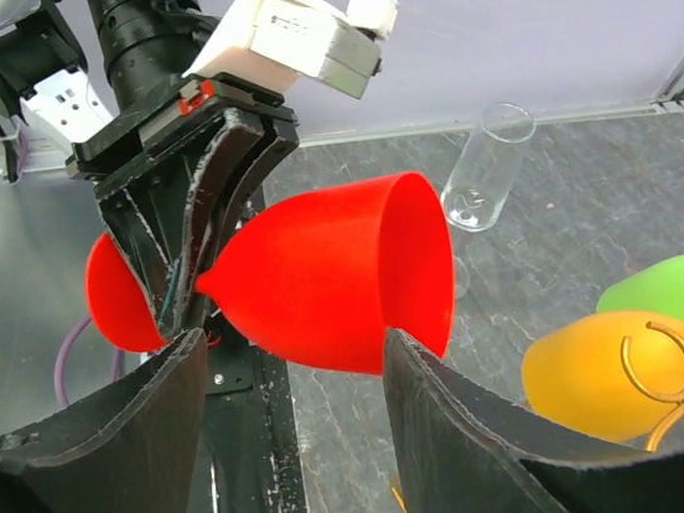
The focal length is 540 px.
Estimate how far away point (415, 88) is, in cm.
78.5
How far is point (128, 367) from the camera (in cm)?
57.7
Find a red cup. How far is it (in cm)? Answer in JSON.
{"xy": [332, 271], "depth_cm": 19.2}
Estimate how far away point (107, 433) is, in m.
0.08
